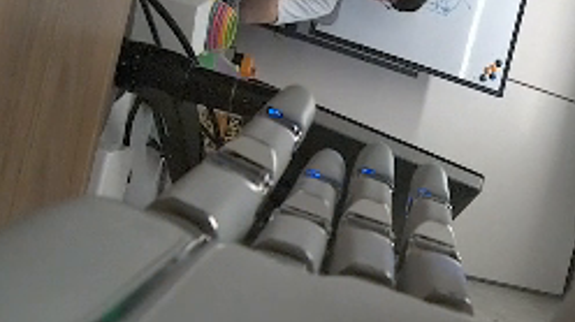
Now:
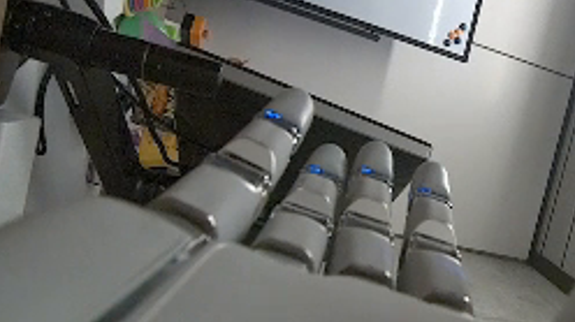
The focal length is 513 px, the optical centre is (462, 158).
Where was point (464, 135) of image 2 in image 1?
[498, 168]
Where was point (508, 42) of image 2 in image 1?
[542, 78]
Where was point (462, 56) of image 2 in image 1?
[497, 91]
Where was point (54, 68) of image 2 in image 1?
[147, 101]
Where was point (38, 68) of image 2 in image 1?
[129, 101]
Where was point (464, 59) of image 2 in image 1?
[499, 94]
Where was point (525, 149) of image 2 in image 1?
[559, 183]
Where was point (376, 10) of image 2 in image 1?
[414, 47]
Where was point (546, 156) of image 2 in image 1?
out of view
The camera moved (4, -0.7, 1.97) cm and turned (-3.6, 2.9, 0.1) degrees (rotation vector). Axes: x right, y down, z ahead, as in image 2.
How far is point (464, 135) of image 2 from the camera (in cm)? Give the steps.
In image 1: (498, 168)
Lens distortion: small
With the camera's turn undone = (498, 168) rotated by (3.6, -2.9, -0.1) degrees = (472, 136)
Shift in x = 472 - 464 = 8 px, too small to triangulate
Depth by eye: about 239.7 cm
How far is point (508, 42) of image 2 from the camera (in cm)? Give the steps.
In image 1: (542, 78)
Lens distortion: small, but non-square pixels can throw off triangulation
Depth by eye: about 241.1 cm
